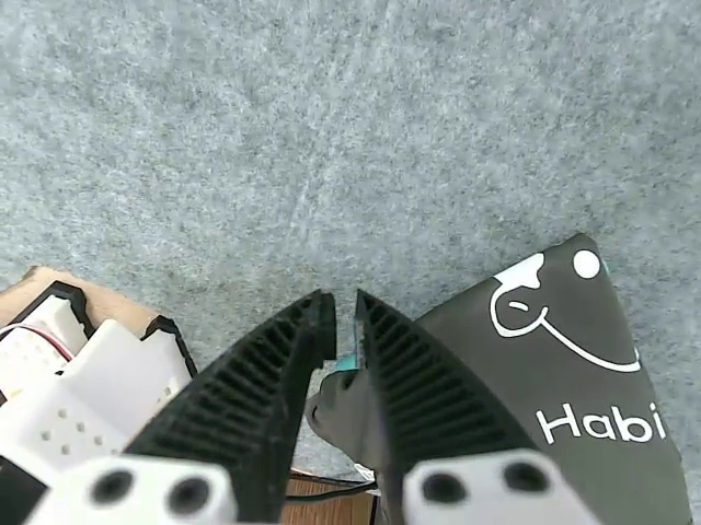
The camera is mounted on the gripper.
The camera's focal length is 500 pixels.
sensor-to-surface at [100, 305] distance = 261 mm
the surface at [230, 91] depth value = 201 mm
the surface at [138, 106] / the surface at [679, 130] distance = 219 mm
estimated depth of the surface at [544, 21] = 182 mm
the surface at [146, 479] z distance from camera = 75 mm
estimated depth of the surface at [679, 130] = 198 mm
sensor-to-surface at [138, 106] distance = 207 mm
